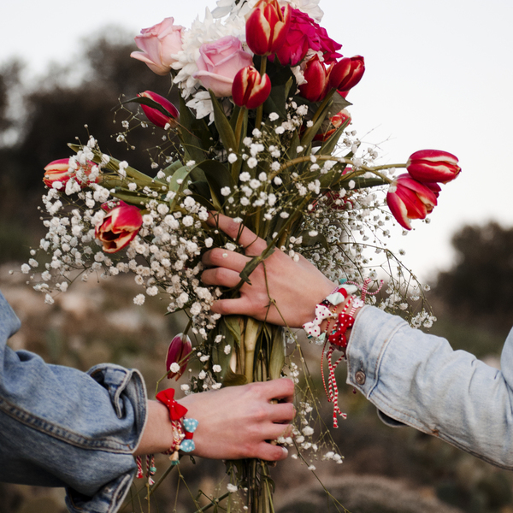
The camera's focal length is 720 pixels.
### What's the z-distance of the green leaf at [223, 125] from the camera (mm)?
about 727 mm

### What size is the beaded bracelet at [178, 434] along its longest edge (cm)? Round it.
about 8 cm

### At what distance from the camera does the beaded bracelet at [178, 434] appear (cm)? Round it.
about 71 cm

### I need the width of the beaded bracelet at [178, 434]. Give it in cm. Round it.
about 6 cm

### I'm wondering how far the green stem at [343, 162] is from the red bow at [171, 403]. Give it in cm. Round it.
about 30 cm

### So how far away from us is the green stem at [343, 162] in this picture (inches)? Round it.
about 29 in

